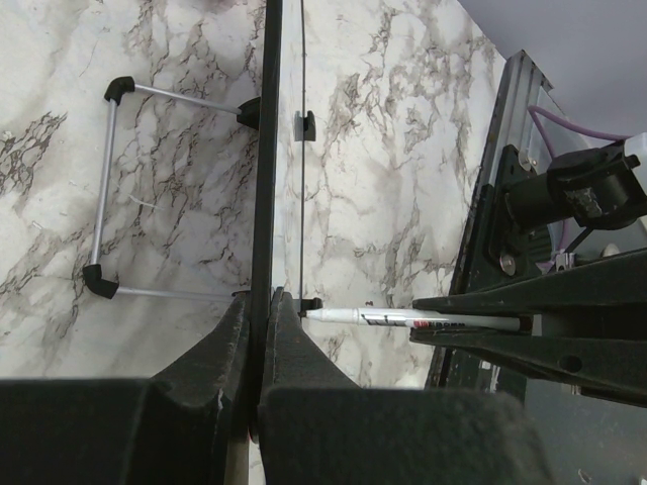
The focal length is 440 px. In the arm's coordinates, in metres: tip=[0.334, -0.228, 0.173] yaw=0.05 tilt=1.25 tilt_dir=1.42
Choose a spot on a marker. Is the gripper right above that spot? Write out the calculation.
Marker: pixel (381, 317)
Where the gripper would land: (140, 345)
Gap right in the picture ≈ 0.105 m
Gap up in the picture ≈ 0.011 m
Picture right, in the arm's axes = (cos(yaw), sin(yaw)) = (cos(0.05), sin(0.05)) = (0.999, 0.050)
Picture up, in the arm's axes = (-sin(yaw), cos(yaw)) = (-0.050, 0.999)
Move = gap right · picture right + gap up · picture up = 0.105 · (0.999, 0.050) + 0.011 · (-0.050, 0.999) = (0.104, 0.016) m
Goal = tip + move = (0.334, -0.228) + (0.104, 0.016) = (0.438, -0.212) m
Length of the move = √(0.104² + 0.016²) = 0.105 m
Lined up (within 0.02 m)? 0.105 ≥ 0.02, so no
